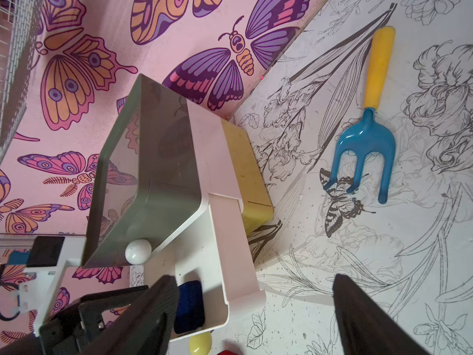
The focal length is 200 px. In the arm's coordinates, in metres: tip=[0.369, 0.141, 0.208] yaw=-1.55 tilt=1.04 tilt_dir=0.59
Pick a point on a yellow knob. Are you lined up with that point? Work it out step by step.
Yellow knob: pixel (200, 342)
Where the gripper would land, going straight down: (372, 267)
Error right in the picture ≈ -0.176 m
Error up in the picture ≈ -0.082 m
Picture right, in the arm's axes = (cos(yaw), sin(yaw)) = (cos(-1.55), sin(-1.55)) = (0.021, -1.000)
Picture up, in the arm's axes = (-sin(yaw), cos(yaw)) = (1.000, 0.021)
Move = error right × picture right + error up × picture up = -0.176 × (0.021, -1.000) + (-0.082) × (1.000, 0.021) = (-0.086, 0.174) m
New position = tip + move = (0.369, 0.141) + (-0.086, 0.174) = (0.283, 0.315) m
Length of the move = √((-0.086)² + 0.174²) = 0.194 m
Lined up (within 0.02 m)? 0.194 ≥ 0.02, so no
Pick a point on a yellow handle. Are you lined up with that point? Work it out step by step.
Yellow handle: pixel (384, 36)
Where the gripper would land, going straight down: (372, 267)
Error right in the picture ≈ 0.067 m
Error up in the picture ≈ 0.259 m
Picture right, in the arm's axes = (cos(yaw), sin(yaw)) = (cos(-1.55), sin(-1.55)) = (0.021, -1.000)
Picture up, in the arm's axes = (-sin(yaw), cos(yaw)) = (1.000, 0.021)
Move = error right × picture right + error up × picture up = 0.067 × (0.021, -1.000) + 0.259 × (1.000, 0.021) = (0.260, -0.062) m
New position = tip + move = (0.369, 0.141) + (0.260, -0.062) = (0.629, 0.079) m
Length of the move = √(0.260² + (-0.062)²) = 0.267 m
Lined up (within 0.02 m)? 0.267 ≥ 0.02, so no
